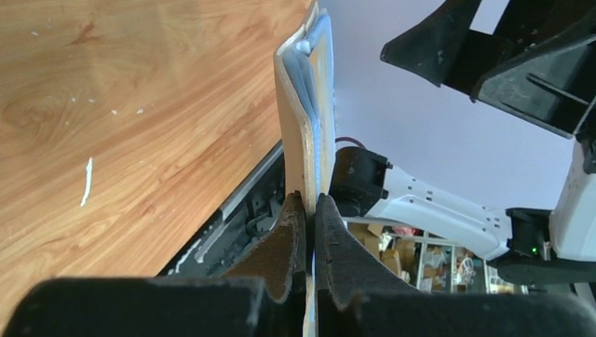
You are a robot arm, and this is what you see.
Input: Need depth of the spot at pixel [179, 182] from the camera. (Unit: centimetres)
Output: The camera is 38.0 cm from the spot at pixel [179, 182].
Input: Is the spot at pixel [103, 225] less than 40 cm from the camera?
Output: Yes
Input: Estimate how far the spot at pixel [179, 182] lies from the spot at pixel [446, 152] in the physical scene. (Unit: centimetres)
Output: The distance is about 58.8 cm.
